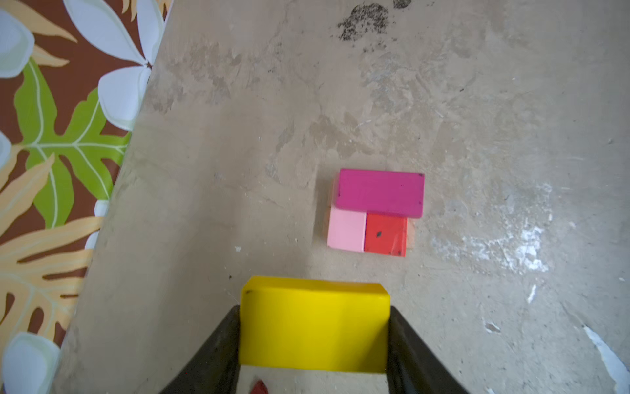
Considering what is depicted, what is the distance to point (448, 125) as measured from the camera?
0.20m

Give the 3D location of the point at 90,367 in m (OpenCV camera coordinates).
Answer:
(-0.262, 0.190, 0.260)

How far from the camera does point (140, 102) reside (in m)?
0.38

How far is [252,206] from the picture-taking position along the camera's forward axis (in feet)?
0.80

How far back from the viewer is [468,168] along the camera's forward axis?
18.7 cm

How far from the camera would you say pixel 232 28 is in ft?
1.05

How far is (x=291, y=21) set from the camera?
0.942 ft

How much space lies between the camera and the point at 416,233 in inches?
7.39

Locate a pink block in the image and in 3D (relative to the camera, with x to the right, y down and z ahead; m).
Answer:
(346,230), at (0.026, 0.027, 0.175)

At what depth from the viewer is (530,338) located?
0.15 m

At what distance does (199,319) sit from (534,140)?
0.34 metres

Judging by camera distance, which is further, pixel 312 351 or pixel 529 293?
pixel 529 293

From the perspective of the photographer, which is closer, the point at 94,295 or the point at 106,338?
the point at 106,338

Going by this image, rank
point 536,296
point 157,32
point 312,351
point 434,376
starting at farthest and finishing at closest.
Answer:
point 157,32
point 536,296
point 312,351
point 434,376

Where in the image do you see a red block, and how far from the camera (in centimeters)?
(385,233), 16.7 centimeters

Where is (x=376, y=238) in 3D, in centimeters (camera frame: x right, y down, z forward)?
(4.8, 3.1, 16.8)

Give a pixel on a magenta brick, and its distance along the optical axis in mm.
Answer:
[380, 193], 160 mm

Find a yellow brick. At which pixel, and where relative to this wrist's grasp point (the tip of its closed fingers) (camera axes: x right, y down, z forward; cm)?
(313, 327), offset (0.1, -0.4, -1.1)

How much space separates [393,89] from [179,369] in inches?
13.48

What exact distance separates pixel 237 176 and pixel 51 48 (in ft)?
0.94

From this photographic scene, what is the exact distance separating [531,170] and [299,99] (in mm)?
221
